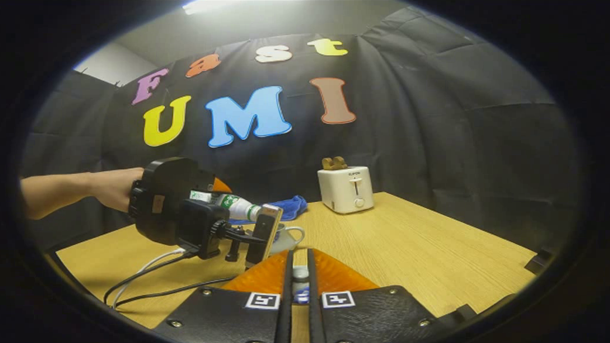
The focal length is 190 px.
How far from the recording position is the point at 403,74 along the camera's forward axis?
0.617m

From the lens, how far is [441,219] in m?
0.337

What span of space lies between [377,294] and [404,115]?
2.503 feet

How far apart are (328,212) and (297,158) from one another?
281 mm

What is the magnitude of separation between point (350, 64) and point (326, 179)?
2.126ft

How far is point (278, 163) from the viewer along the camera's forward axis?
0.749 m

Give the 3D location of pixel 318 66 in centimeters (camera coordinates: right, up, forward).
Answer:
(7.4, 55.8, 74.2)

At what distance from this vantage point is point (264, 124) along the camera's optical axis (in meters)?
0.733

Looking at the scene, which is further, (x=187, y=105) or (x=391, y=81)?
(x=187, y=105)

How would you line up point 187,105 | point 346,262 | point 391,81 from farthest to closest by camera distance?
point 187,105, point 391,81, point 346,262

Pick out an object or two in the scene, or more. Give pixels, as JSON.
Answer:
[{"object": "teapot lid", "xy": [300, 278]}]

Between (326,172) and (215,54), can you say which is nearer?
(326,172)

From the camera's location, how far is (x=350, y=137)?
75.2cm

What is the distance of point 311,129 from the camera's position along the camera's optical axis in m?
0.739

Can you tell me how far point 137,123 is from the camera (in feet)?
2.327

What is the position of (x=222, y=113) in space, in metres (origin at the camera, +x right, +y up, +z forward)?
(-0.359, 0.299, 0.737)

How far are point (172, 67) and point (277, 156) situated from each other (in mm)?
975

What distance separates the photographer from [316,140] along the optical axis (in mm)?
745
